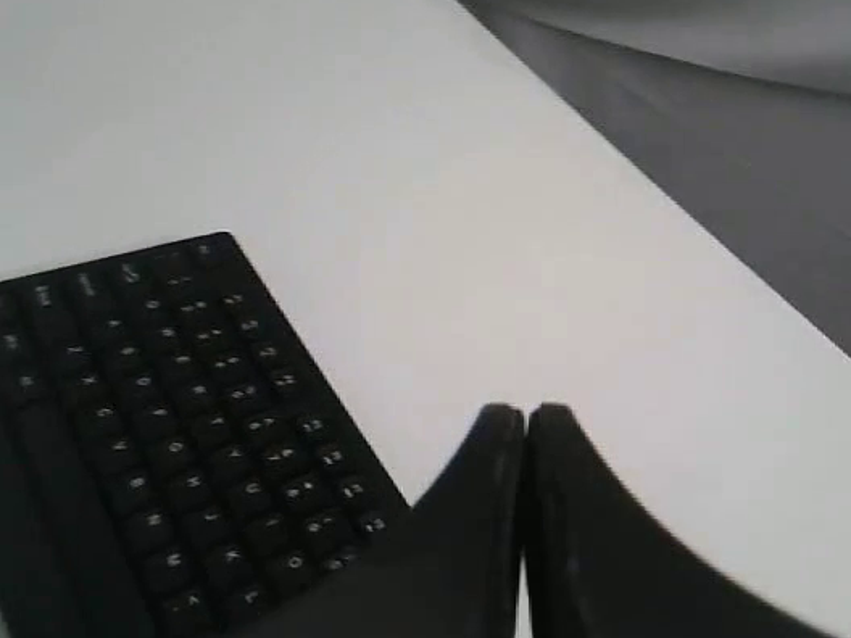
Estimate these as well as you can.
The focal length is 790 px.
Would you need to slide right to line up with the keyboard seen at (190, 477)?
No.
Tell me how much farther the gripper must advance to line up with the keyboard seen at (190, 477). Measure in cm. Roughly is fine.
Around 18 cm forward.
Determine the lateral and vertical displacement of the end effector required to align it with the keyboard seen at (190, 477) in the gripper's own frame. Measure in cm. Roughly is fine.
Move 13 cm left and 12 cm down.
